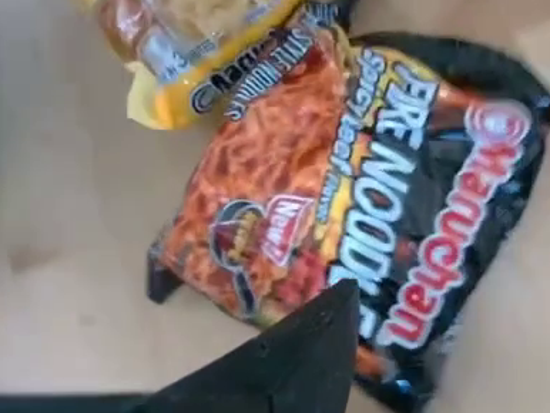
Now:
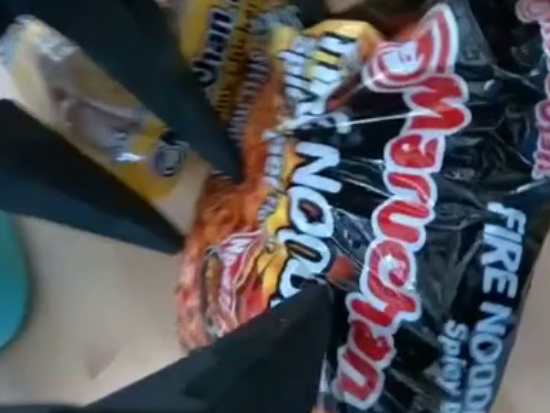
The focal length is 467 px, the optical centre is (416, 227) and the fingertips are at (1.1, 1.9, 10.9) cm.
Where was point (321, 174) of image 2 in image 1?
[390, 173]
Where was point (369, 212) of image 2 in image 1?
[432, 214]
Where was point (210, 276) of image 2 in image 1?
[246, 226]
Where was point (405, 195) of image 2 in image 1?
[462, 210]
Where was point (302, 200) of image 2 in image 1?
[370, 189]
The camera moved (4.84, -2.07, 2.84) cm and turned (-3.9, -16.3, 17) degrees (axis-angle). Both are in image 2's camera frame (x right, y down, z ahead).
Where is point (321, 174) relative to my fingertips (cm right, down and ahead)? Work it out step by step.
Same point in image 1: (390, 173)
Lens distortion: small
With the camera's turn undone = (390, 173) rotated by (3.9, 16.3, -17) degrees = (503, 130)
Parallax in x = 503 - 321 = 182 px
Pixels from centre = 503 - 416 = 87 px
Depth = (focal length · move right - pixels from centre · move ahead) / parallax = (467 · 4.84 - 87 · 2.84) / 182 = (2260.28 - 247.08) / 182 = 2013.2 / 182 = 11.1 cm
Right of the camera = (x - centre x) · depth / focal length = (321 - 416) · 11.1 / 467 = -2.3 cm
Down from the camera = (y - centre y) · depth / focal length = (174 - 227) · 11.1 / 467 = -1.3 cm
From the fingertips = (right, down, depth) - fingertips = (-2.3, -1.3, 11.1) - (1.1, 1.9, 10.9) = (-3.4, -3.2, 0.2) cm
Is that point where the fingertips would close? no
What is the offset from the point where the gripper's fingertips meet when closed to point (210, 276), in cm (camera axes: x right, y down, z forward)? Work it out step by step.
Same point in image 1: (246, 226)
Lens distortion: small
With the camera's turn undone = (246, 226) rotated by (3.9, 16.3, -17) degrees = (386, 223)
Parallax in x = 386 - 210 = 176 px
Pixels from centre = 386 - 416 = -30 px
Depth = (focal length · move right - pixels from centre · move ahead) / parallax = (467 · 4.84 - (-30) · 2.84) / 176 = (2260.28 - (-85.2)) / 176 = 2345.48 / 176 = 13.3 cm
Right of the camera = (x - centre x) · depth / focal length = (210 - 416) · 13.3 / 467 = -5.9 cm
Down from the camera = (y - centre y) · depth / focal length = (276 - 227) · 13.3 / 467 = 1.4 cm
From the fingertips = (right, down, depth) - fingertips = (-5.9, 1.4, 13.3) - (1.1, 1.9, 10.9) = (-7.0, -0.5, 2.4) cm
Is that point where the fingertips would close? no
